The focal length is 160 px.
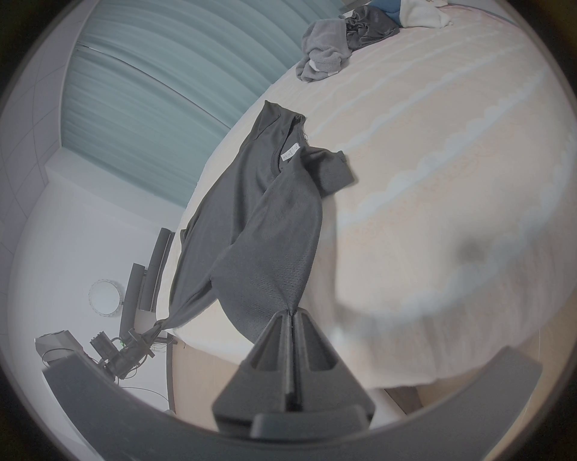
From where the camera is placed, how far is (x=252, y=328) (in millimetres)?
132

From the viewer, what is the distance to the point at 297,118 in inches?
9.17

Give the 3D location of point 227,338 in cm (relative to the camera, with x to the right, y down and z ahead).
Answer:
(-8.3, 14.8, 17.7)

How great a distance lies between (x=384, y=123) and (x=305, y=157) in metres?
0.091

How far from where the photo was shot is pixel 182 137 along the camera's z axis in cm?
135.8

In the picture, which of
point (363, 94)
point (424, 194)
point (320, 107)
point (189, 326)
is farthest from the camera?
point (189, 326)

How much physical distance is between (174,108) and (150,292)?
7.108ft

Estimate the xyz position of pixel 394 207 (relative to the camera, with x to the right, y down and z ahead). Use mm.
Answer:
(75, -16, 96)

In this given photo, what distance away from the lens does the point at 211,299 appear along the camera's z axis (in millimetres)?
233

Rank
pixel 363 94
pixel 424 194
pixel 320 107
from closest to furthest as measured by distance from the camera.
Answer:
pixel 424 194, pixel 363 94, pixel 320 107

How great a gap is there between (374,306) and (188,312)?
35.3 cm

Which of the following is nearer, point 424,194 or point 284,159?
point 424,194

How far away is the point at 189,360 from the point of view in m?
1.114

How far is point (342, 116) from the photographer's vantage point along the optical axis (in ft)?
0.560

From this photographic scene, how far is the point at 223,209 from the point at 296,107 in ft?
0.897

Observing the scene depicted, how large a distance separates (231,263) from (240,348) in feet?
0.348

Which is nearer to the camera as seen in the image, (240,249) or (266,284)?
(266,284)

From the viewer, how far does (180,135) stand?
133.7 centimetres

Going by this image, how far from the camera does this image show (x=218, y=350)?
184mm

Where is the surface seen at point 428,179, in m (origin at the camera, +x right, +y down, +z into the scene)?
(0.097, -0.035, 0.082)

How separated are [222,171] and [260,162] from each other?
0.322 m

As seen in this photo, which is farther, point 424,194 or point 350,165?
point 350,165

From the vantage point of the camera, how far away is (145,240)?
5.761 feet
